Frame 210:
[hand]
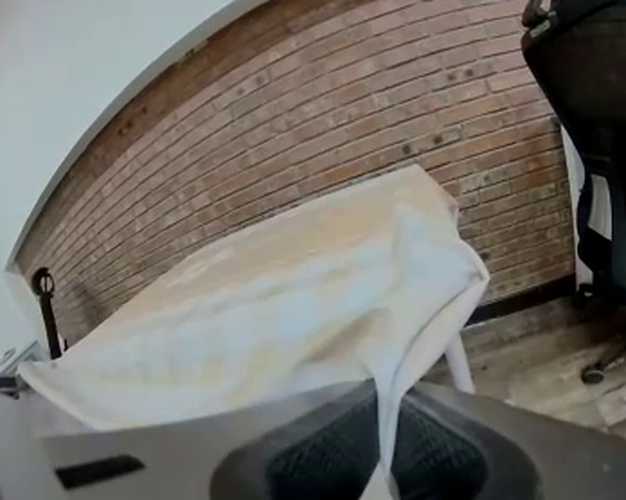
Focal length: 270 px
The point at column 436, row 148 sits 82 centimetres from the camera.
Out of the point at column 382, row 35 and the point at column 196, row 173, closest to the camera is the point at column 382, row 35.
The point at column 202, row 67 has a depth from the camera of 94 centimetres.
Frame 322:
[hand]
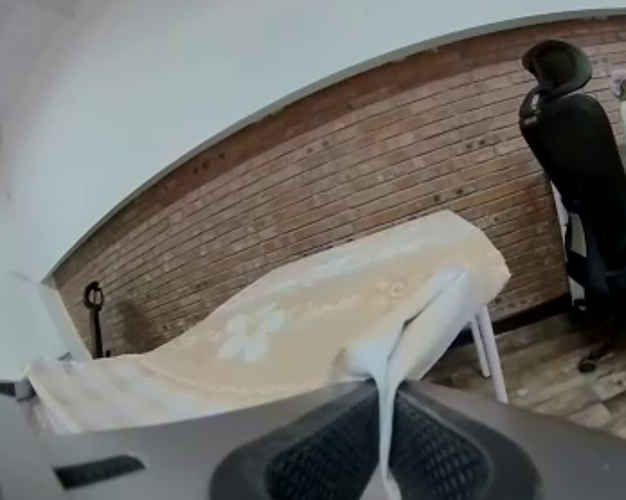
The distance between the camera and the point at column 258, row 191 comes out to 142 centimetres.
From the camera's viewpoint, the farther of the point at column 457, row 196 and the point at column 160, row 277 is the point at column 160, row 277.
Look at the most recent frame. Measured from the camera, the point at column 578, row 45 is 71 centimetres away.
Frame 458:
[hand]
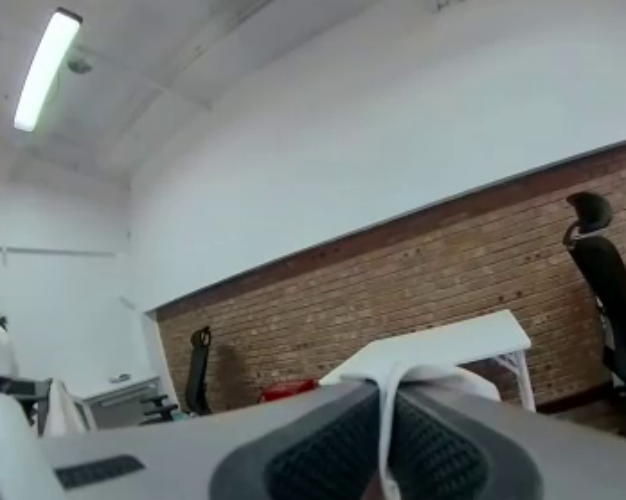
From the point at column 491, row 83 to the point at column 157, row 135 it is 324 centimetres.
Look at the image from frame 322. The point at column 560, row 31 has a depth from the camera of 73 centimetres.
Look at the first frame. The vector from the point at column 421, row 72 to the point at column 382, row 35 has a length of 18 centimetres.
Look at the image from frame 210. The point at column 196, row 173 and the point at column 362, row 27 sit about 83 centimetres from each other.
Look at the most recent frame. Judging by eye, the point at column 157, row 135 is 288 centimetres from the camera.
